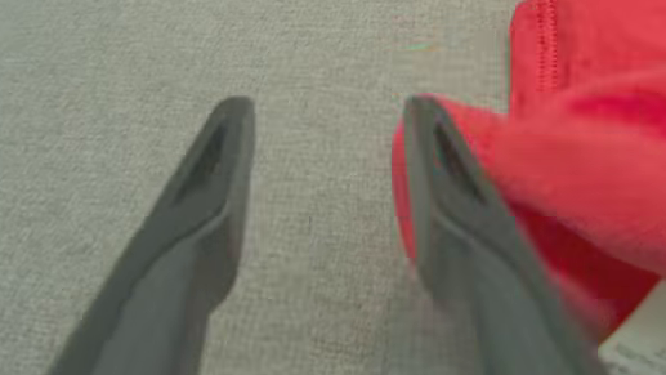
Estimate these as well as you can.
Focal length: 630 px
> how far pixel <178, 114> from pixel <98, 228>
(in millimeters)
~55 mm
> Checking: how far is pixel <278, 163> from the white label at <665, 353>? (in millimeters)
~125 mm
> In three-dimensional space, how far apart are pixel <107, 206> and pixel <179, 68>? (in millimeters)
~73 mm
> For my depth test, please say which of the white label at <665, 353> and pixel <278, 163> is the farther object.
pixel <278, 163>
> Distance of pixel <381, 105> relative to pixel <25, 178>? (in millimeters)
~134 mm
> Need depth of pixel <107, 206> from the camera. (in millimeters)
~213 mm
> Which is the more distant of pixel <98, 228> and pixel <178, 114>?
pixel <178, 114>
